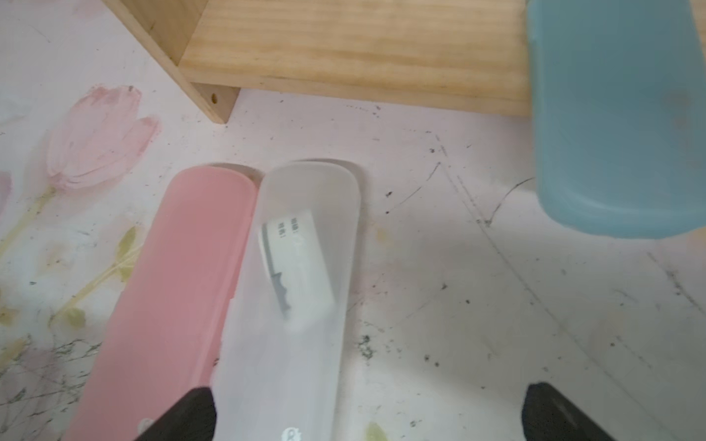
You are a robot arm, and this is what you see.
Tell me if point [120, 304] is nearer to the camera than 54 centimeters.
Yes
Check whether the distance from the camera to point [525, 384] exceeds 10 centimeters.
Yes
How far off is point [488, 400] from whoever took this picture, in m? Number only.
0.193
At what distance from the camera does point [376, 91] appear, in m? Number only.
0.204
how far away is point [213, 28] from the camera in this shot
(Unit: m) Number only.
0.239
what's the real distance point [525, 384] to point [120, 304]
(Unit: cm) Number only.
26.8
